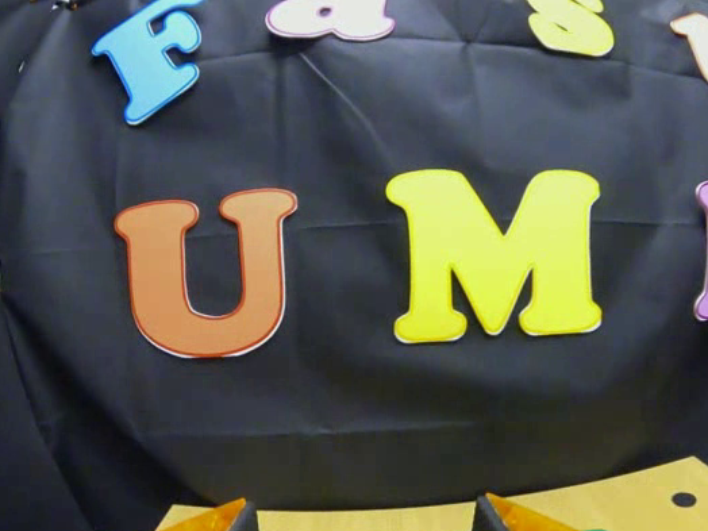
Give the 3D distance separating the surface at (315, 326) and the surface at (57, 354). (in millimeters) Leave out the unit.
447

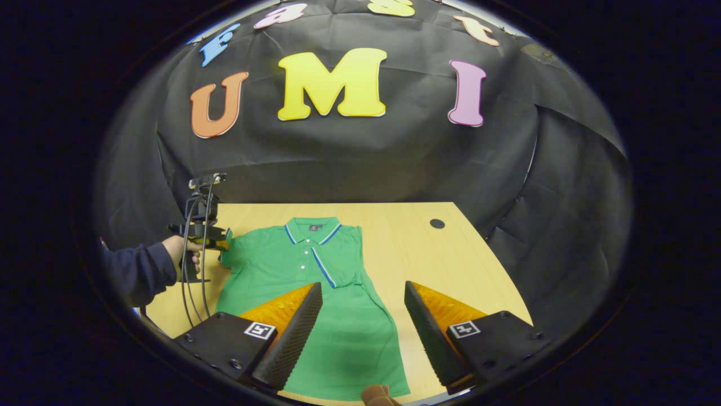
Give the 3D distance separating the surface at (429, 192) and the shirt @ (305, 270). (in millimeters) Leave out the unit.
558

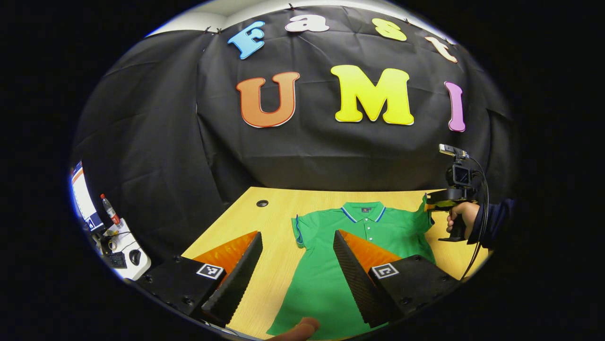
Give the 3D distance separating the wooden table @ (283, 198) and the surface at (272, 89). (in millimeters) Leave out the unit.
550

